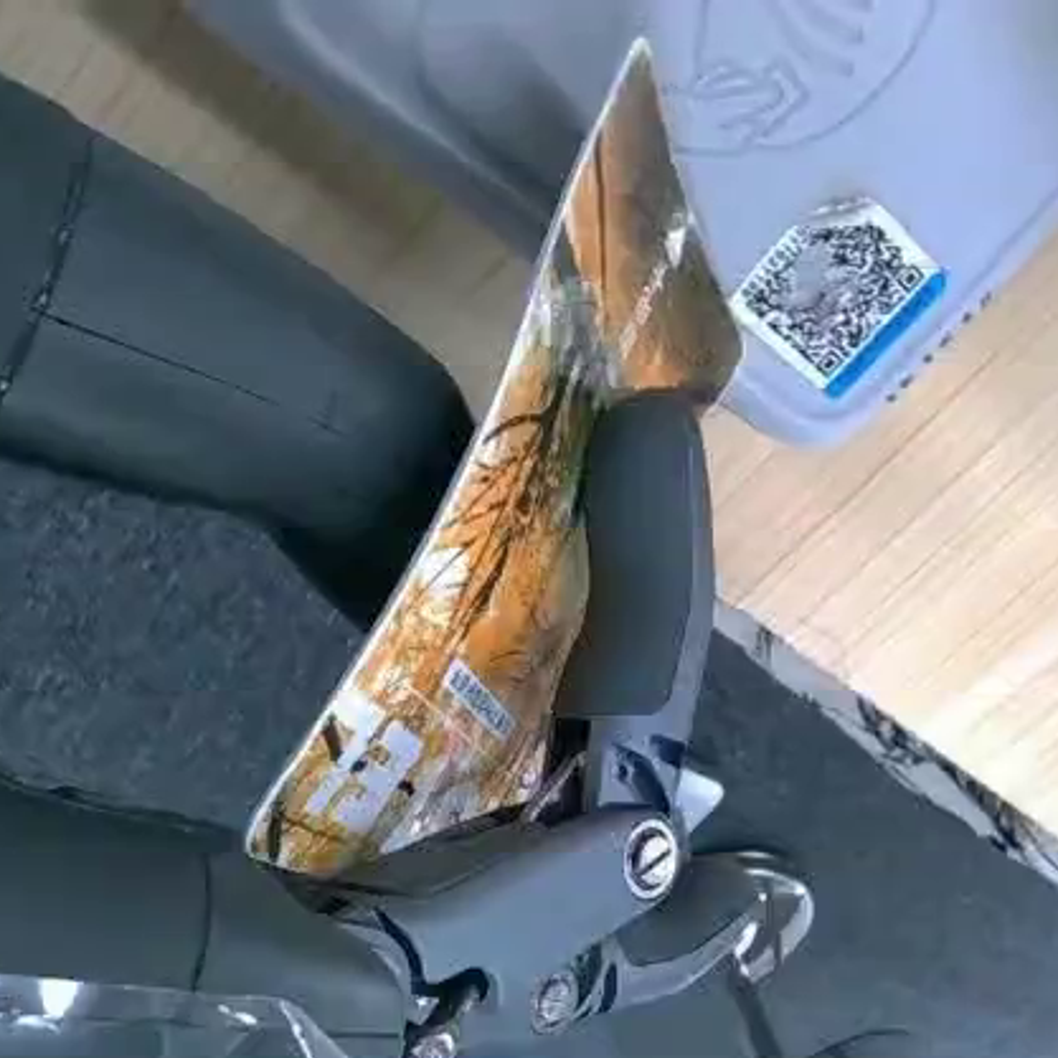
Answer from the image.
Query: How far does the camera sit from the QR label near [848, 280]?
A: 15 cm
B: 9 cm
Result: A
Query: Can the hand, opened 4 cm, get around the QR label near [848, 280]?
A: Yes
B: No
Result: A
